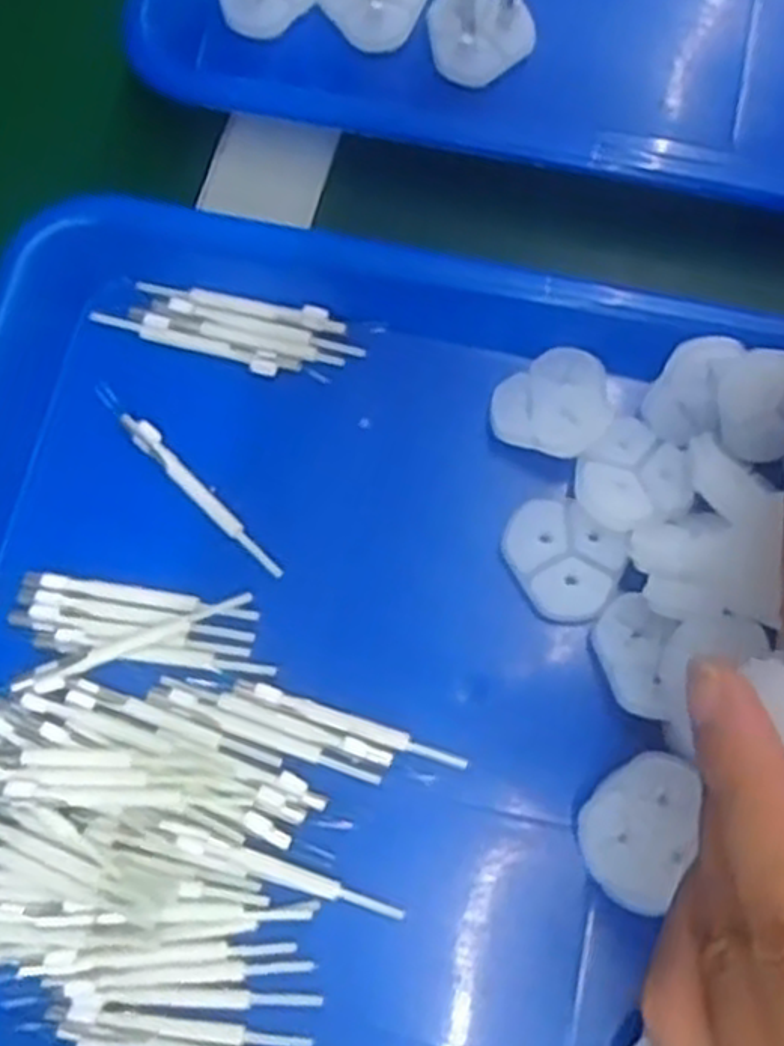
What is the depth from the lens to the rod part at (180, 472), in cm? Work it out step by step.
Edges: (101, 390), (281, 578)
Physical span parallel to the image plane: about 8.0 cm
Span in pixels = sqrt((281 - 101)^2 + (578 - 390)^2) = 260 px
Focal length: about 1030 px
Depth = focal length * physical span / span in pixels = 1030 * 8.0 / 260 = 31.7 cm
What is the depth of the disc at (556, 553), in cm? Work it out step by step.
Edges: (501, 554), (627, 554)
Physical span parallel to the image plane: about 3.8 cm
Span in pixels = 627 - 501 = 126 px
Depth = focal length * physical span / span in pixels = 1030 * 3.8 / 126 = 31.1 cm
